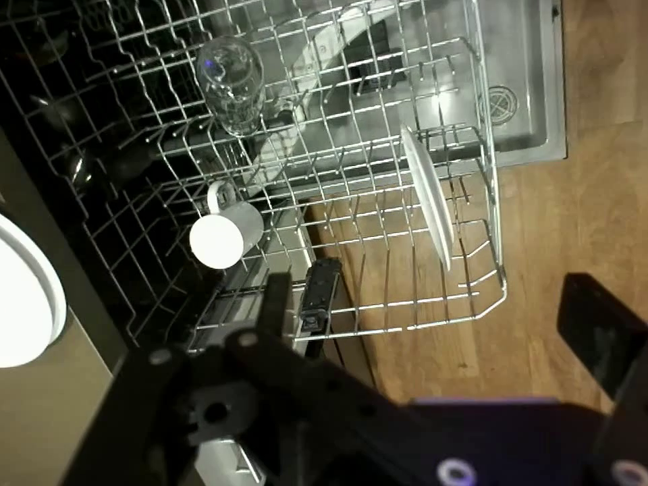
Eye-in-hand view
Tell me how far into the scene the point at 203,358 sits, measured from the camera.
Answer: 0.118 metres.
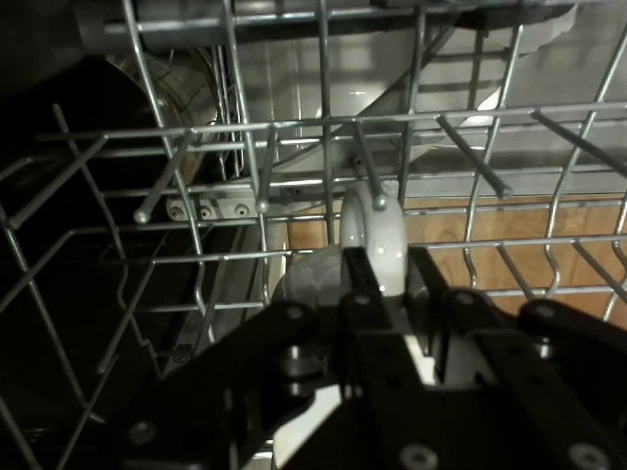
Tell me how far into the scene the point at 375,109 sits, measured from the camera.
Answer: 0.277 metres.
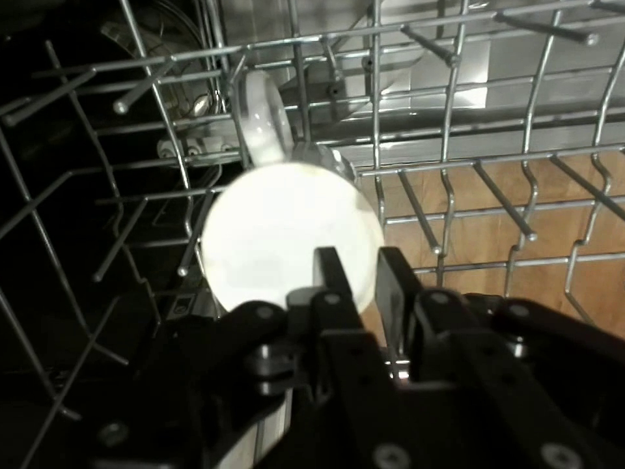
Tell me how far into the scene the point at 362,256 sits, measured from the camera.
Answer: 0.193 metres.
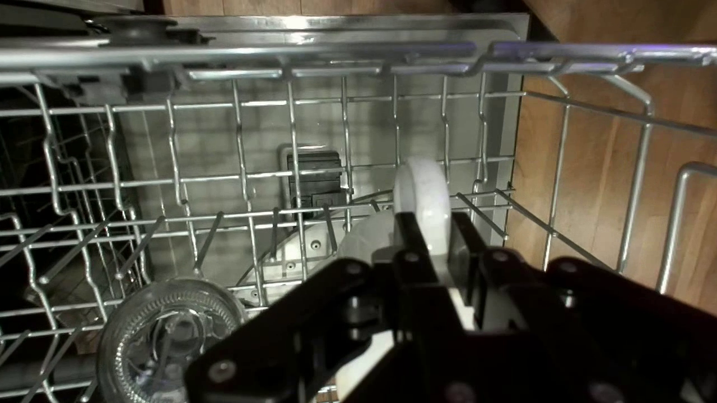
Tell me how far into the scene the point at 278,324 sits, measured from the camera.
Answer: 0.097 metres.
